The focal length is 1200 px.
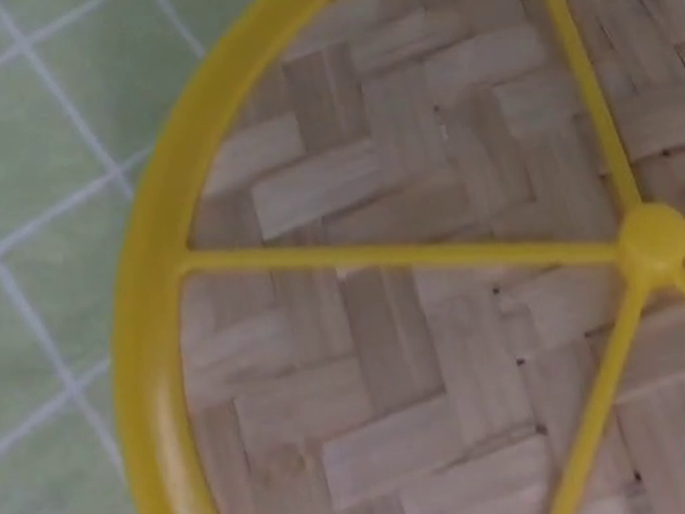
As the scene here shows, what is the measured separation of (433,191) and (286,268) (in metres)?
0.035

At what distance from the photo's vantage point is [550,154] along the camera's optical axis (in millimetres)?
256

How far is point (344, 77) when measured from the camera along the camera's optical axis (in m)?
0.270

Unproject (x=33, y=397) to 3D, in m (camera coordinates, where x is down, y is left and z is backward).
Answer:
(0.036, 0.079, -0.329)

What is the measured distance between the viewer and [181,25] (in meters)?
0.362

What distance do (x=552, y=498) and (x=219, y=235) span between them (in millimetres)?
88

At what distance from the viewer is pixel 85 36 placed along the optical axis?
0.364 metres

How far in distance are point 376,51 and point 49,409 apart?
0.430 feet

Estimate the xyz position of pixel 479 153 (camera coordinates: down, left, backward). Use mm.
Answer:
(-22, -30, -259)

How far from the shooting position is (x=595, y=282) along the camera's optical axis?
243 mm

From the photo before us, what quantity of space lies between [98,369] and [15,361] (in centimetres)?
2.1

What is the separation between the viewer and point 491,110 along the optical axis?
262mm

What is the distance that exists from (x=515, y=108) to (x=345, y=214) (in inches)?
1.74

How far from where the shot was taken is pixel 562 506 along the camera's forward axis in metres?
0.230

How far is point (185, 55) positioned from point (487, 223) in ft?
0.463

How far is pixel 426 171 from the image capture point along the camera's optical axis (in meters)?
0.259

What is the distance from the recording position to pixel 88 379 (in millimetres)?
330

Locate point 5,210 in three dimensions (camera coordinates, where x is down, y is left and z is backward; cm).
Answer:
(-1.3, 9.2, -34.7)
